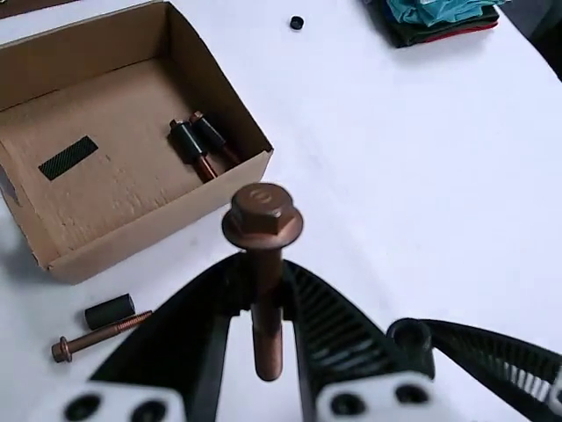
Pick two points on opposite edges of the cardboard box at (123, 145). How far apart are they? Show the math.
Physical span ≈ 19.2 cm
Endpoints: (62, 28), (170, 234)
Apparent span = sqrt((170 - 62)^2 + (234 - 28)^2) = 233 px
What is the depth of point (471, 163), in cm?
45.9
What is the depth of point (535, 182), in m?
0.468
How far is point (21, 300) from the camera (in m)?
0.311
